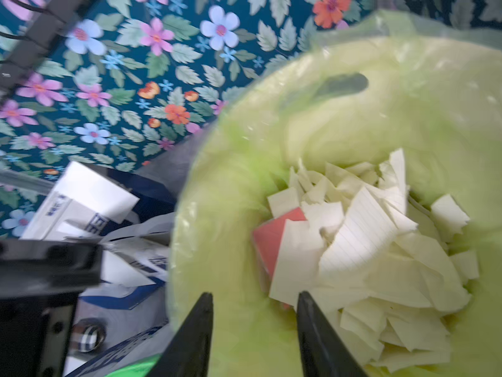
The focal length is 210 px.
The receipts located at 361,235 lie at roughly 24 cm from the camera.
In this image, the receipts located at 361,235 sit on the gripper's right.
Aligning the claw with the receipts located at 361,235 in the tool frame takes 13 cm to the right and 7 cm down.
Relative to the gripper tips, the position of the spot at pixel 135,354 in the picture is lower.
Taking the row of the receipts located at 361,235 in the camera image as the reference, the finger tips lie below it.
